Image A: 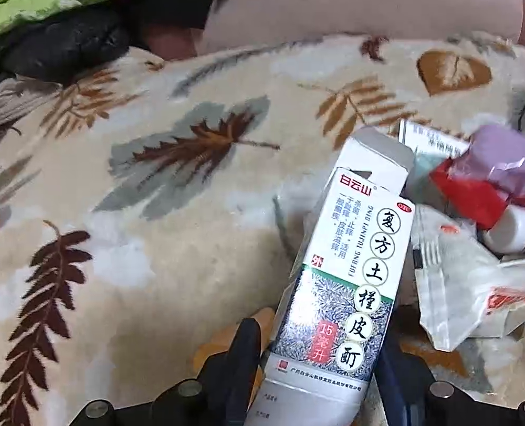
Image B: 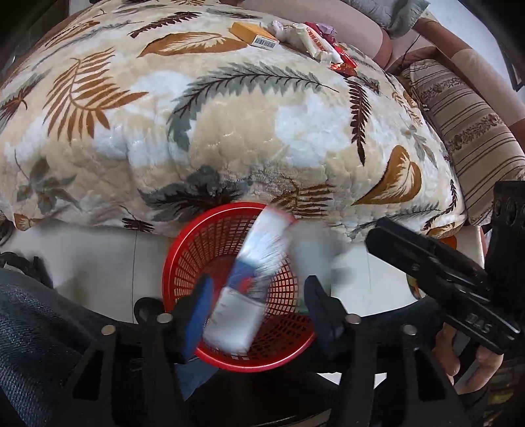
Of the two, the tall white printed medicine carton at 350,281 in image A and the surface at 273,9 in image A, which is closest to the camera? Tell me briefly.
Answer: The tall white printed medicine carton at 350,281 in image A is nearer.
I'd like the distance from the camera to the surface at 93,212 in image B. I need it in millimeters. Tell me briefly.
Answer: It's about 228 millimeters away.
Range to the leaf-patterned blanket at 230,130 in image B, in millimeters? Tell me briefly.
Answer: Roughly 175 millimeters.
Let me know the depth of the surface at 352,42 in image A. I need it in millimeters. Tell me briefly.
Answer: Looks like 396 millimeters.
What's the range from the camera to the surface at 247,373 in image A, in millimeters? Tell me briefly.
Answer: It's 85 millimeters away.
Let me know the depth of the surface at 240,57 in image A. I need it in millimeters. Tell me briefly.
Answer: I'd say 388 millimeters.
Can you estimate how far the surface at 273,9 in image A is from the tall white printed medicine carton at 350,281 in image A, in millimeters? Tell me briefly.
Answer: I get 443 millimeters.
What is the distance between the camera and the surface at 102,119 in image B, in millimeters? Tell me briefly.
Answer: Around 128 millimeters.
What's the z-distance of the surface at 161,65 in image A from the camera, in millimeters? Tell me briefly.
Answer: It's 414 millimeters away.
